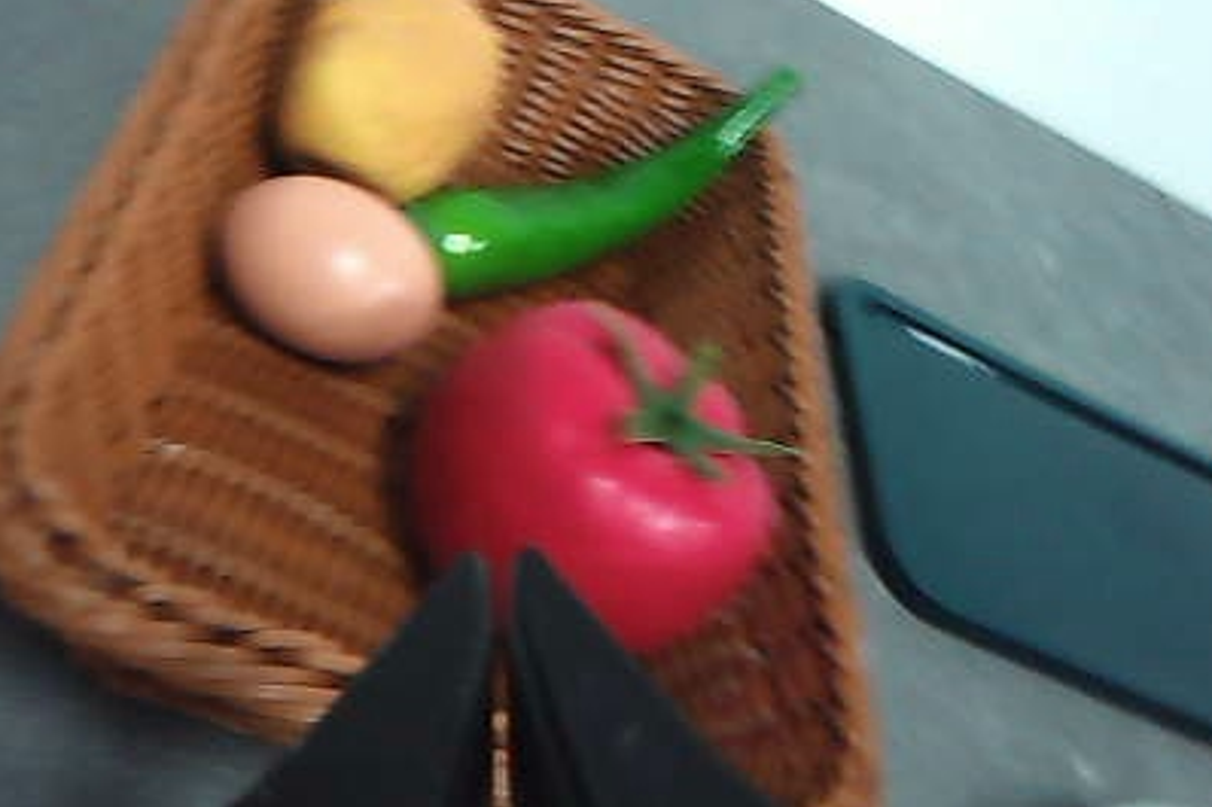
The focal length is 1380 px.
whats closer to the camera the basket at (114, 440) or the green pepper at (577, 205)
the basket

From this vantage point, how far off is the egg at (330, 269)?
33.8 centimetres

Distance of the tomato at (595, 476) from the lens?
28.8 centimetres

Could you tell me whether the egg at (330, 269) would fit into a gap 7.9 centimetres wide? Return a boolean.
true

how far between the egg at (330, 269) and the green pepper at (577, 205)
10.7 centimetres

